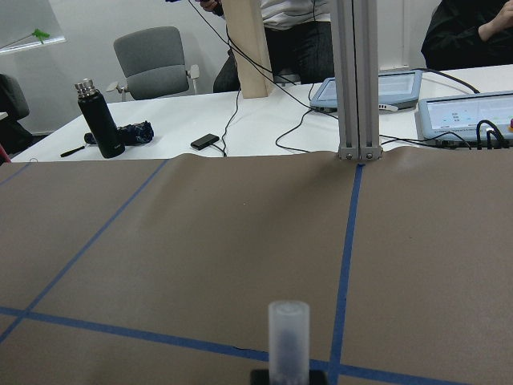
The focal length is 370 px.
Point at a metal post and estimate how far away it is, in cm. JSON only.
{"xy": [357, 81], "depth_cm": 55.3}
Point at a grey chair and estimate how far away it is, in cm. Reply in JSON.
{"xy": [151, 65], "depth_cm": 252.7}
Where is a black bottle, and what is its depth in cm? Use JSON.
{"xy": [100, 119], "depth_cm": 106.1}
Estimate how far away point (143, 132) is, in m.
1.143
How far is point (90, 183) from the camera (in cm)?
76.7
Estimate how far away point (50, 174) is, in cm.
84.8
